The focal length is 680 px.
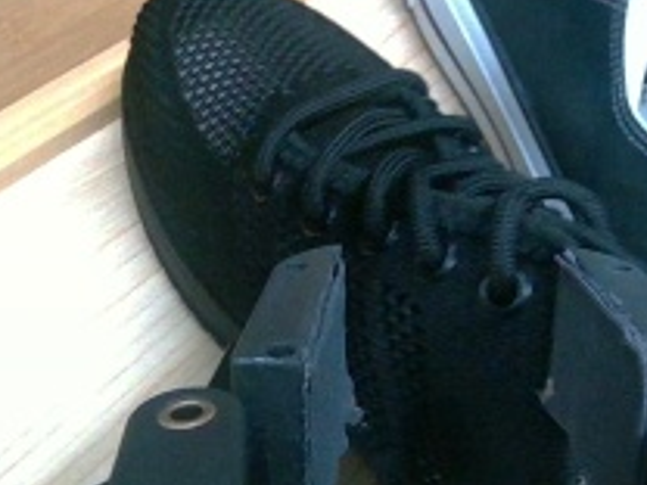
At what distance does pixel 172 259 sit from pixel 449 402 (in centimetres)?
11.0

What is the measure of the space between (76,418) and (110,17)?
0.519ft

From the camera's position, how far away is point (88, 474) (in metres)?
0.197

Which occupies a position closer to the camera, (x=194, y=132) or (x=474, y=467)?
(x=474, y=467)

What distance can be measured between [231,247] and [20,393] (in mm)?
83

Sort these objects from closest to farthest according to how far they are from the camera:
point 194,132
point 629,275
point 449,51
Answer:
point 629,275
point 194,132
point 449,51

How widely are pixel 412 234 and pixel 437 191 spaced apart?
10 mm

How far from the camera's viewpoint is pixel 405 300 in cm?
13.7

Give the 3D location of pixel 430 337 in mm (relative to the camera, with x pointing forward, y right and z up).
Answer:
(132, 21, -19)

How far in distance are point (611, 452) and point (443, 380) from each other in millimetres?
53

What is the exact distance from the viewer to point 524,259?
109 millimetres

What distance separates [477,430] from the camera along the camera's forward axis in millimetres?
116

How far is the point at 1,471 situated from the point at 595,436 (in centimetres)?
17.3

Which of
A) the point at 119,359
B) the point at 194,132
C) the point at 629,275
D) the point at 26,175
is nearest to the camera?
the point at 629,275

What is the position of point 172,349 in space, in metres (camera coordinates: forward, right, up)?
(0.217, -0.047, -0.034)

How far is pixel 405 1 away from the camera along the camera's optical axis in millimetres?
299

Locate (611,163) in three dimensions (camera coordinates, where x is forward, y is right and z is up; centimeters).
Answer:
(20.1, 8.8, 2.4)

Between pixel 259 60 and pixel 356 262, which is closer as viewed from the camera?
pixel 356 262

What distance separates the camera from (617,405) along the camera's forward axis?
7.8 cm

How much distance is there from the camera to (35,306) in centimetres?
22.1

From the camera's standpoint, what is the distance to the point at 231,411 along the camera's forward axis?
73mm

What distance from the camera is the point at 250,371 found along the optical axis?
77 millimetres

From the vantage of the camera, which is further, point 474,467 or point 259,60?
point 259,60
